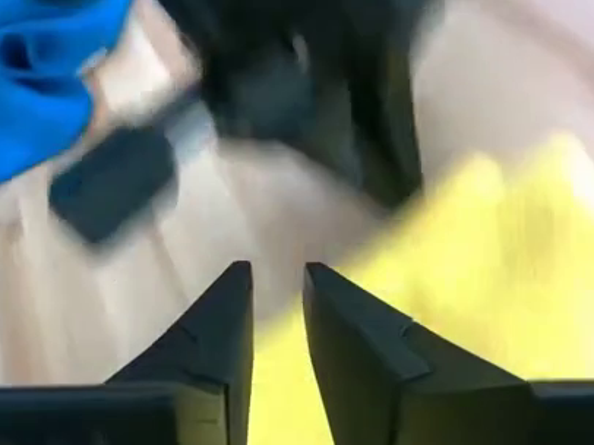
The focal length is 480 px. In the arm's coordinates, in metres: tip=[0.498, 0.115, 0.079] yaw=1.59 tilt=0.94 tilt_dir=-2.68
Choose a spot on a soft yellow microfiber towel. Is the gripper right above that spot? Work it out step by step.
Soft yellow microfiber towel: pixel (530, 262)
Where the gripper would land: (392, 340)
Error right in the picture: about 0.050 m
Error up in the picture: about 0.012 m
Picture right, in the arm's axes = (cos(yaw), sin(yaw)) = (cos(1.59), sin(1.59)) = (-0.019, 1.000)
Picture up, in the arm's axes = (-sin(yaw), cos(yaw)) = (-1.000, -0.019)
Move = error right * picture right + error up * picture up = 0.050 * (-0.019, 1.000) + 0.012 * (-1.000, -0.019) = (-0.013, 0.050) m
New position = tip + move = (0.498, 0.115) + (-0.013, 0.050) = (0.485, 0.165) m
Distance to move = sqrt((-0.013)^2 + 0.050^2) = 0.052 m
Lined up (within 0.02 m)? 0.052 >= 0.02, so no
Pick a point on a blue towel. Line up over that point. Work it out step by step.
Blue towel: pixel (6, 97)
Where the gripper would land: (392, 340)
Error right in the picture: about -0.240 m
Error up in the picture: about 0.184 m
Picture right, in the arm's axes = (cos(yaw), sin(yaw)) = (cos(1.59), sin(1.59)) = (-0.019, 1.000)
Picture up, in the arm's axes = (-sin(yaw), cos(yaw)) = (-1.000, -0.019)
Move = error right * picture right + error up * picture up = -0.240 * (-0.019, 1.000) + 0.184 * (-1.000, -0.019) = (-0.179, -0.243) m
New position = tip + move = (0.498, 0.115) + (-0.179, -0.243) = (0.319, -0.128) m
Distance to move = sqrt((-0.179)^2 + (-0.243)^2) = 0.302 m
Lined up before moving (within 0.02 m)? 0.302 >= 0.02, so no
